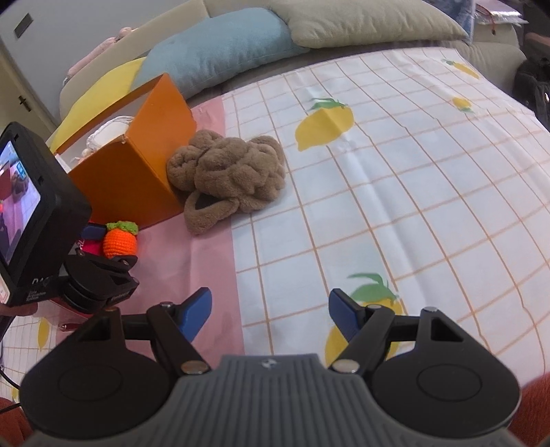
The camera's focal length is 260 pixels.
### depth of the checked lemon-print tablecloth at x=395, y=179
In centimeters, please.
21.6 centimeters.

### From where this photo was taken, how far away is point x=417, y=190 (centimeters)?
20.3 centimeters.

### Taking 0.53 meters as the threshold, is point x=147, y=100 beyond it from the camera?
No.

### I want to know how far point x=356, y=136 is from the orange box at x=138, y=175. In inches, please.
9.3 inches.

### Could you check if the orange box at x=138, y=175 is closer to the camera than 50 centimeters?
Yes.

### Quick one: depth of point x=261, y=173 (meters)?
0.217 meters.

